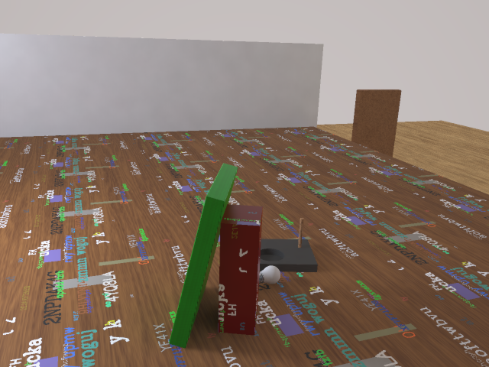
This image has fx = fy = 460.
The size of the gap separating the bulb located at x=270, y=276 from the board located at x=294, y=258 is 0.7 in.
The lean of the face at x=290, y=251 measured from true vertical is 90°.
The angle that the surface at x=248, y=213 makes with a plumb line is 90°.
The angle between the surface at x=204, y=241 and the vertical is 0°.
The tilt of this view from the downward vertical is 73°.
